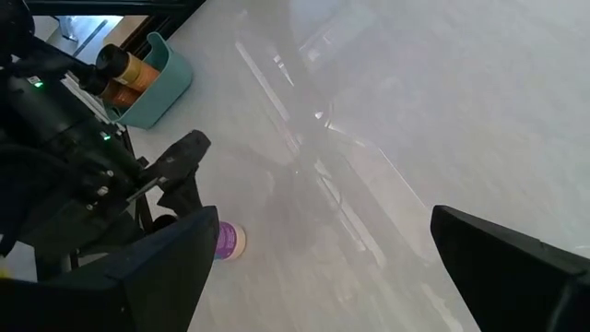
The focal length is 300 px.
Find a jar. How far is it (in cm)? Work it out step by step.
Pixel: (227, 241)
Edge pixels: (228, 258), (234, 224)
Size in the image = sqrt((234 - 228)^2 + (258 - 224)^2) = 35 px
True size: about 4.3 cm
Distance = focal length * true size / size in the image = 300 * 4.3 / 35 = 36.9 cm
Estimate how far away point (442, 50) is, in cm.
33.5
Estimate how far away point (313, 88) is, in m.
0.40
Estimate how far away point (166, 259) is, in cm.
7.3
